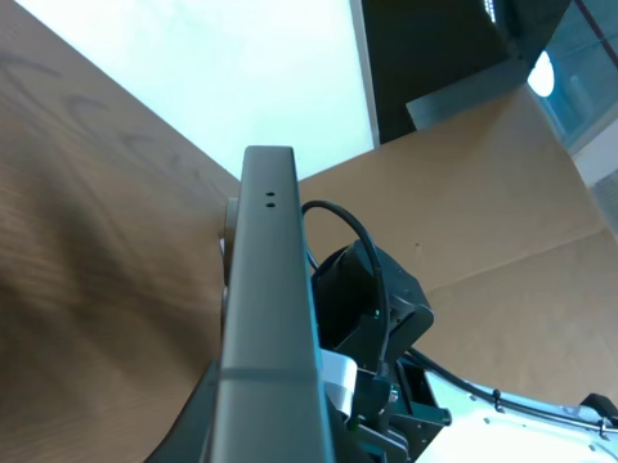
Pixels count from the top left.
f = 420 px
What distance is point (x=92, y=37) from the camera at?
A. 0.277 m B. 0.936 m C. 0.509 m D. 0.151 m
C
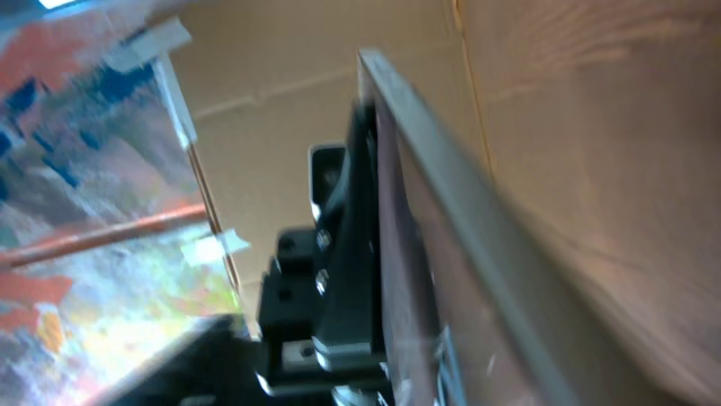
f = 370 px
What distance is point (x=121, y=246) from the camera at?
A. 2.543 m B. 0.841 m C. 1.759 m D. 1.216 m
B
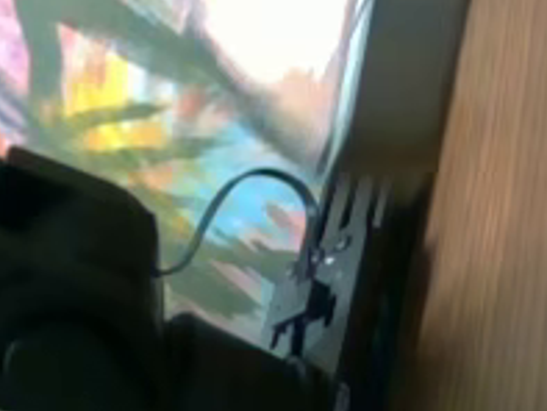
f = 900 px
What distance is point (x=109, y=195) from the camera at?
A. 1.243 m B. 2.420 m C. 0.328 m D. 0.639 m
C
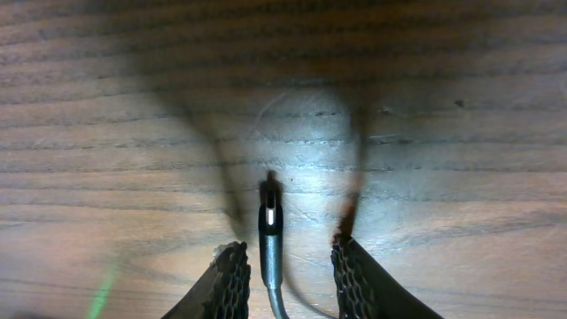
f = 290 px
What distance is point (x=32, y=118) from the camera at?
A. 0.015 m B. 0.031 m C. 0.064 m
C
